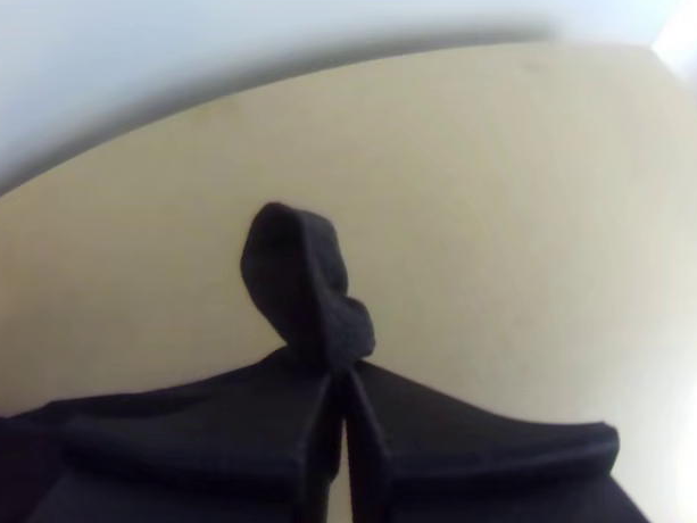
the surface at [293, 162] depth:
26.9cm
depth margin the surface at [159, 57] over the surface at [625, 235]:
6.8cm
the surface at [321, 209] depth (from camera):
25.5cm
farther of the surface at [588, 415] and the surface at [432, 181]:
The surface at [432, 181]
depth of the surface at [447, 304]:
23.4cm
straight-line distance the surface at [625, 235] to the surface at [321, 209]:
24.5cm
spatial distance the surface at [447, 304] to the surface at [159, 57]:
35.9cm
